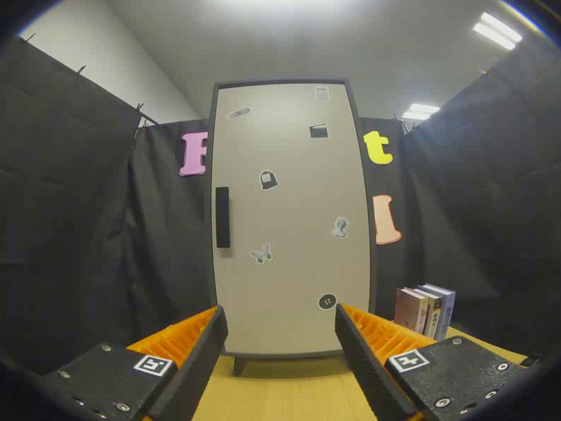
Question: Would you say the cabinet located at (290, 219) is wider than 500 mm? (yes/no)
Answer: no

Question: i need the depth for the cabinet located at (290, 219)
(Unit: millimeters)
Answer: I'd say 480 mm.

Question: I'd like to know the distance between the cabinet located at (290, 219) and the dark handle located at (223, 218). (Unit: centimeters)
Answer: approx 14.2 cm

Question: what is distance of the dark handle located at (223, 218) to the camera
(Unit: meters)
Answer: 0.474 m or so.

